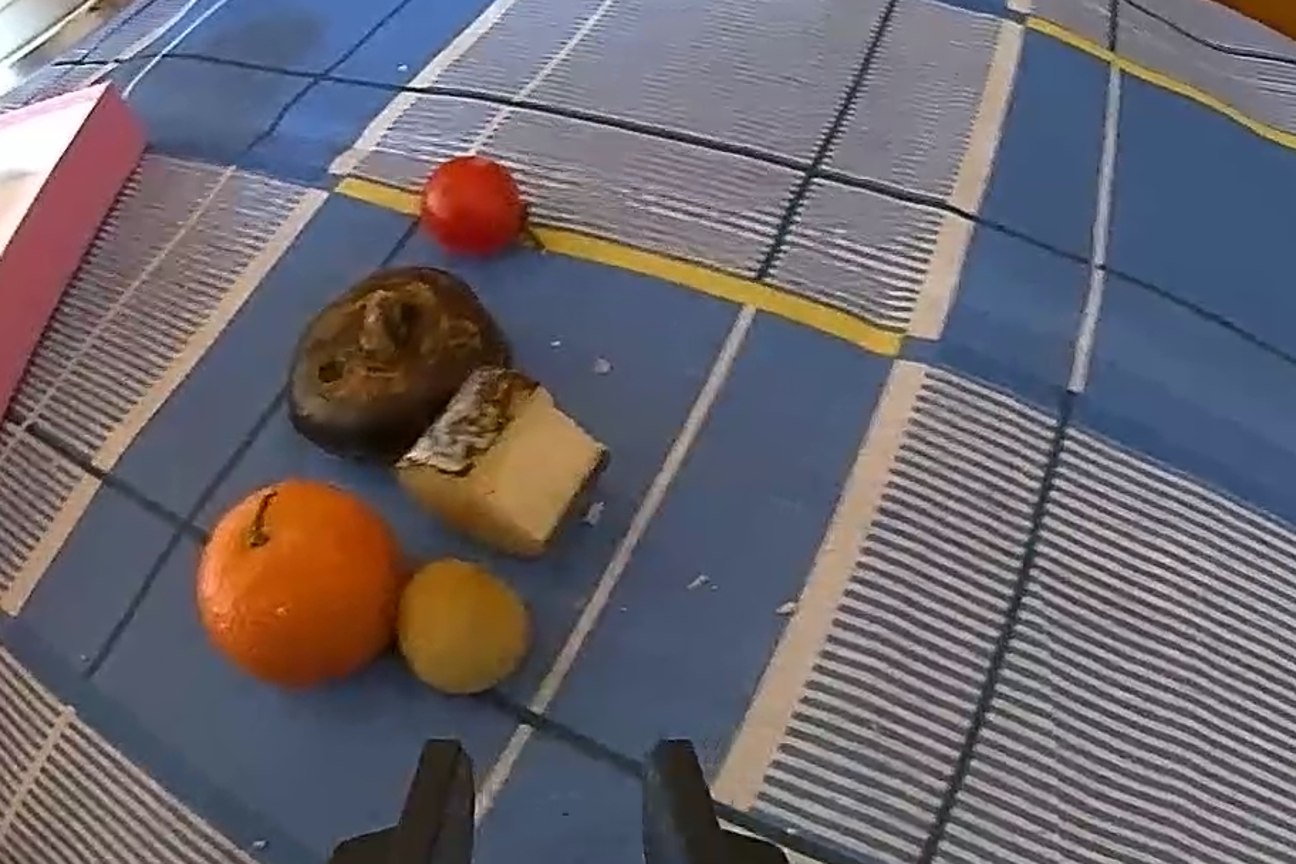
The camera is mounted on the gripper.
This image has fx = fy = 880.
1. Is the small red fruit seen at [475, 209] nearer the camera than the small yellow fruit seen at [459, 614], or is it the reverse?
small yellow fruit
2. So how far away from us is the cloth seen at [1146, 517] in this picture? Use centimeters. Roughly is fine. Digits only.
15
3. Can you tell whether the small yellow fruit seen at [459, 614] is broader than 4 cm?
no
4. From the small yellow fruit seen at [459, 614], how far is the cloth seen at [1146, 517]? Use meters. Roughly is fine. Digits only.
0.14
